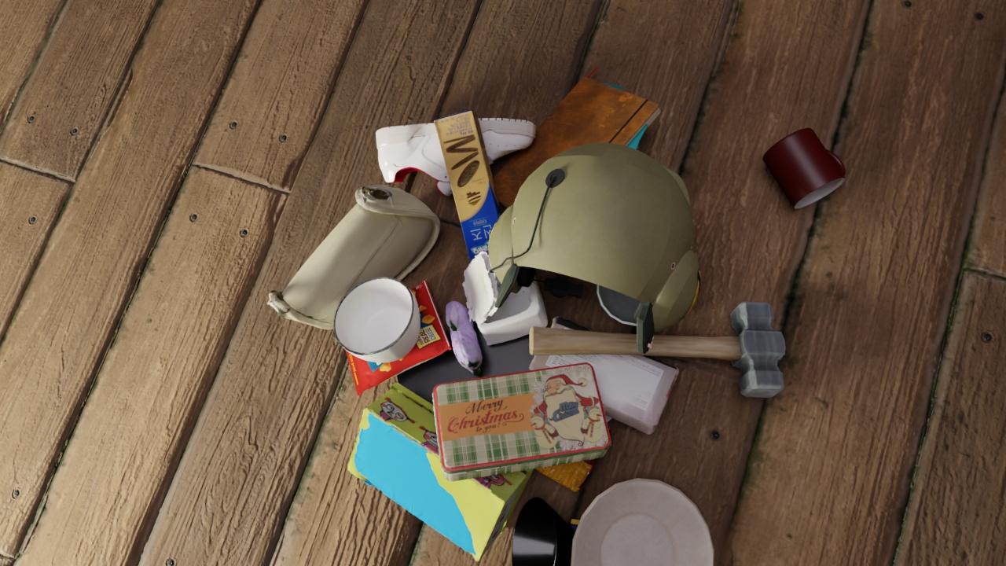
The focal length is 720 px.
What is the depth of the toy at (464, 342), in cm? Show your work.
Edges: (453, 301), (474, 375)
True size across the line of sight ~ 10.5 cm
Size in the image = sqrt((474 - 453)**2 + (375 - 301)**2) = 77 px
Distance = focal length * true size / size in the image = 720 * 10.5 / 77 = 98.2 cm
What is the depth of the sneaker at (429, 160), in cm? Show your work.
Edges: (376, 149), (535, 135)
True size across the line of sight ~ 23.7 cm
Size in the image = sqrt((535 - 376)**2 + (149 - 135)**2) = 160 px
Distance = focal length * true size / size in the image = 720 * 23.7 / 160 = 106.7 cm
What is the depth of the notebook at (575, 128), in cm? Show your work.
Edges: (502, 204), (631, 92)
True size across the line of sight ~ 24.4 cm
Size in the image = sqrt((631 - 502)**2 + (204 - 92)**2) = 171 px
Distance = focal length * true size / size in the image = 720 * 24.4 / 171 = 102.7 cm
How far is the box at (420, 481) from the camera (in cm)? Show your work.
Edges: (361, 418), (508, 520)
True size across the line of sight ~ 23.2 cm
Size in the image = sqrt((508 - 361)**2 + (520 - 418)**2) = 179 px
Distance = focal length * true size / size in the image = 720 * 23.2 / 179 = 93.3 cm
